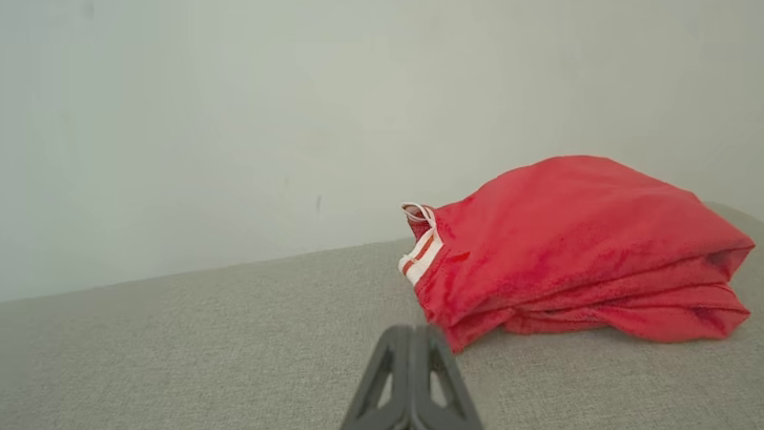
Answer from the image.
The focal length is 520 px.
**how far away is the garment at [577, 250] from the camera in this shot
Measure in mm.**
roughly 306 mm

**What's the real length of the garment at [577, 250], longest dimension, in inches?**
roughly 8.3 in

